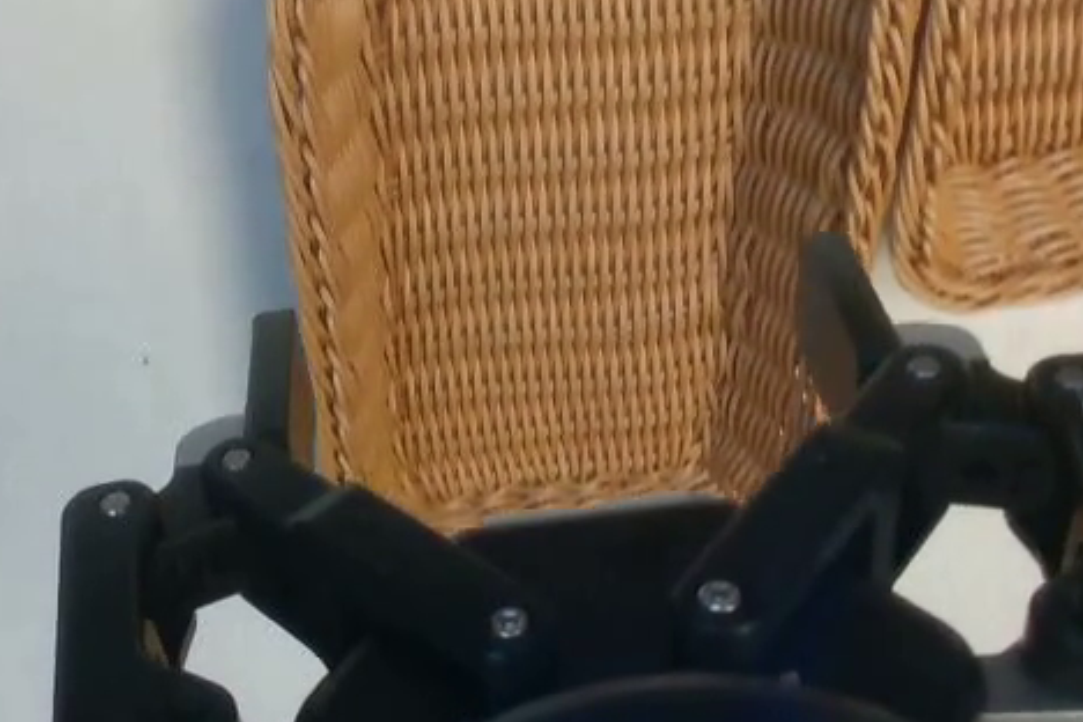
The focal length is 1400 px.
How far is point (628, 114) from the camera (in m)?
0.502
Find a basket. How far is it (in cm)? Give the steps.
Location: (570, 135)
Edge pixels: (290, 223), (878, 223)
Size in pixels = 878 - 290 = 588 px
Actual size ≈ 19.7 cm
Distance from the camera = focal length × actual size / size in pixels = 1400 × 19.7 / 588 = 46.9 cm
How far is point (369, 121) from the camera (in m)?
0.490
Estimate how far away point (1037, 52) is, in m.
0.498
